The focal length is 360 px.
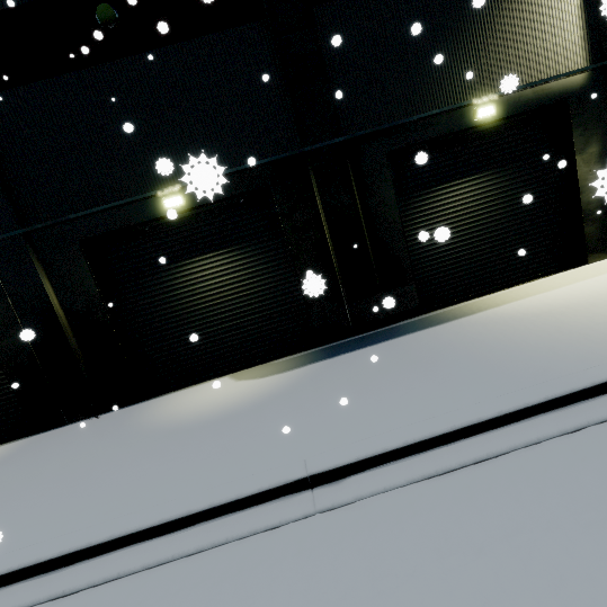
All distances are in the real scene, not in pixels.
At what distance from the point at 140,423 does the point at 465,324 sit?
301 inches

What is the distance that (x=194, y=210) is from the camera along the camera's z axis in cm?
954

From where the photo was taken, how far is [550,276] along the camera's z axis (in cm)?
999

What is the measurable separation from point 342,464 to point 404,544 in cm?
122

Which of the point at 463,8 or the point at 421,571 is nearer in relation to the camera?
the point at 421,571

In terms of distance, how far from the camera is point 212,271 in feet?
31.9

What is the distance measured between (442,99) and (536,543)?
965 cm

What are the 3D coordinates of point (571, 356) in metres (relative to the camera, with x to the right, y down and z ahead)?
(4.09, 0.82, 5.43)

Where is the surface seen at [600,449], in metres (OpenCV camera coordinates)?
(3.24, 1.60, 3.82)

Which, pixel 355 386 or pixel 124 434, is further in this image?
pixel 124 434

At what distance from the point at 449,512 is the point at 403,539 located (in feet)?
1.88

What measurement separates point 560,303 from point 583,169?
4.61m

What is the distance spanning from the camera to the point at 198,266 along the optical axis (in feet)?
31.8

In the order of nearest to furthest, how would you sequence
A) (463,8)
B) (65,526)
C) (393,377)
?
(65,526)
(393,377)
(463,8)

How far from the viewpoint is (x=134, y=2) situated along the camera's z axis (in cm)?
740

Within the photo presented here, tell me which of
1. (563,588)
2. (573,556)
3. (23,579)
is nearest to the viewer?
(563,588)

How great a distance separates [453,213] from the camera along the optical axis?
1006 centimetres

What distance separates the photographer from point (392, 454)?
14.7 feet

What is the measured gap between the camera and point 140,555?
414 centimetres

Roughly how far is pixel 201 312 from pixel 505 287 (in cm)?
871

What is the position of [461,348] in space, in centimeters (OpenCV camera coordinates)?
(305, 89, 689)

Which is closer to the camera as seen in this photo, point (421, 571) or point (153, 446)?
point (421, 571)

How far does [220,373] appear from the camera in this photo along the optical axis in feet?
33.2
